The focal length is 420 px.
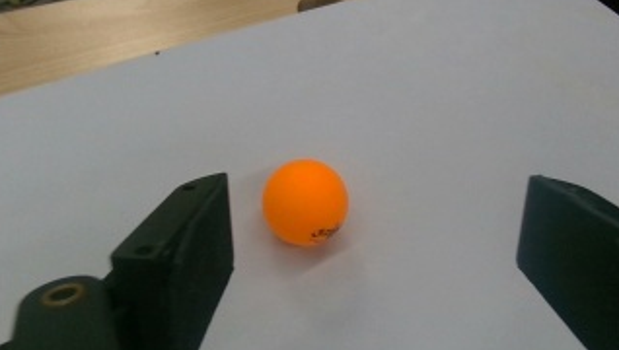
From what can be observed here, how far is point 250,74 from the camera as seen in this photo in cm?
27.3

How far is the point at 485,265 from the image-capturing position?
215 mm

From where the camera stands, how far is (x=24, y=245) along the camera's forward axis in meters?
0.192

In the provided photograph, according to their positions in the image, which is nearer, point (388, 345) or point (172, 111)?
point (388, 345)

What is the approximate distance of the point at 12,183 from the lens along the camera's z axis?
209mm

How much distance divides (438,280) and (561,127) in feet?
0.530

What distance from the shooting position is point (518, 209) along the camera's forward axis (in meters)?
0.239

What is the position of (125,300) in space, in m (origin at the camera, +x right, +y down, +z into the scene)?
(-0.030, 0.021, 0.070)

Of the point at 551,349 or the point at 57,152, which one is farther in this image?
the point at 57,152

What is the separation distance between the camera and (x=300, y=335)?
0.182 meters

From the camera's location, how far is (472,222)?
0.229m

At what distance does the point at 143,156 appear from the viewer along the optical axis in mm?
227

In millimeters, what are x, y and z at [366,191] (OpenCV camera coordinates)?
(32, 9, 232)

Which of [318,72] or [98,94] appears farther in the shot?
[318,72]

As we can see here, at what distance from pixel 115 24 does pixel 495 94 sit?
0.277 meters

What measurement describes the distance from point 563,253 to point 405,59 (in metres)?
0.243

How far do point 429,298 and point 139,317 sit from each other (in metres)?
0.160
